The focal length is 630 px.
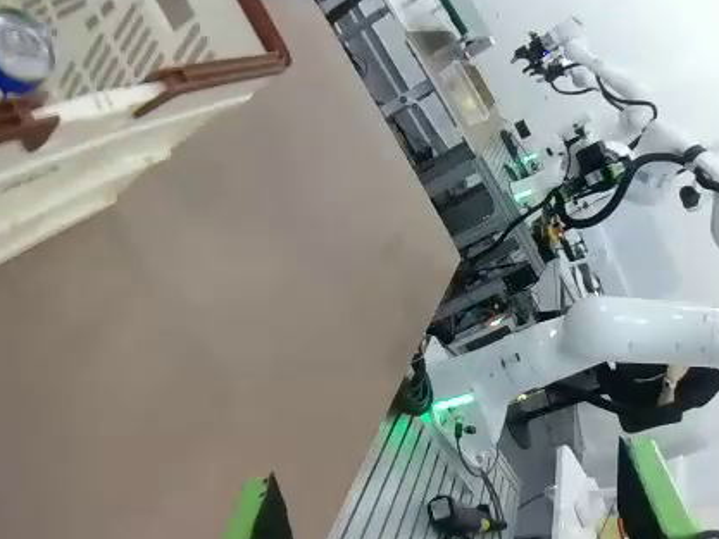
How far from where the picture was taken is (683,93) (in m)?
3.05

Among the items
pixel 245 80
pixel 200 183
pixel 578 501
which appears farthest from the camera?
pixel 578 501

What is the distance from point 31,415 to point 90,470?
0.193 ft

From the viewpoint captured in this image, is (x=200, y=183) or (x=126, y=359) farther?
(x=200, y=183)

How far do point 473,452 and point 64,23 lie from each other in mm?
971

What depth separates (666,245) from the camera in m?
3.23

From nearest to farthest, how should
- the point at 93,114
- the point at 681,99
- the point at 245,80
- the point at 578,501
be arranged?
the point at 93,114 < the point at 245,80 < the point at 578,501 < the point at 681,99

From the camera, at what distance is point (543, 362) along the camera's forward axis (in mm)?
1021

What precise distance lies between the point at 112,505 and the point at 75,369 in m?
0.10

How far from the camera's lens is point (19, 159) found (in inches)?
8.78

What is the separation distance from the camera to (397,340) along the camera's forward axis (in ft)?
2.96

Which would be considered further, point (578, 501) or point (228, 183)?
point (578, 501)

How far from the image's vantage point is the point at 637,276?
10.984ft

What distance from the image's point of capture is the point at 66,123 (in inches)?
8.63

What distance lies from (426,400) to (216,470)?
64.5 cm

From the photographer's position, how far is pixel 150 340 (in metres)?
0.52

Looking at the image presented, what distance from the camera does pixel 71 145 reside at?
25.7cm

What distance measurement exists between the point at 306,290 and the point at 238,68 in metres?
0.44

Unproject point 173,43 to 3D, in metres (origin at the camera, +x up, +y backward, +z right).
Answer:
(0.161, -0.417, -0.136)

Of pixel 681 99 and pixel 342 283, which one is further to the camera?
pixel 681 99

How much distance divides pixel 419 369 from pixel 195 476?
674 mm

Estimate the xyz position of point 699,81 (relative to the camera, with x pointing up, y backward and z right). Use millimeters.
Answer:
(1060, -2991, 1850)

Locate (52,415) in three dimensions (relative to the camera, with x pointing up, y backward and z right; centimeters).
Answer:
(-10.1, -39.8, -21.8)
